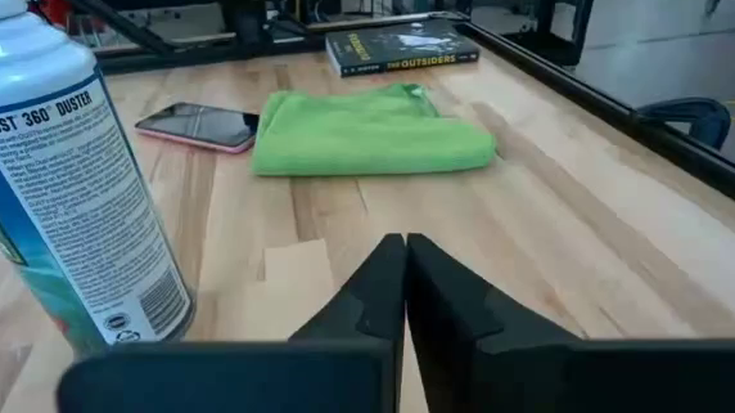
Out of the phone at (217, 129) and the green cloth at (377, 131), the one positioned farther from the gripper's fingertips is the phone.
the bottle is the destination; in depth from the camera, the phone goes closer
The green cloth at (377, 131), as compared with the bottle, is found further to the right in the image.
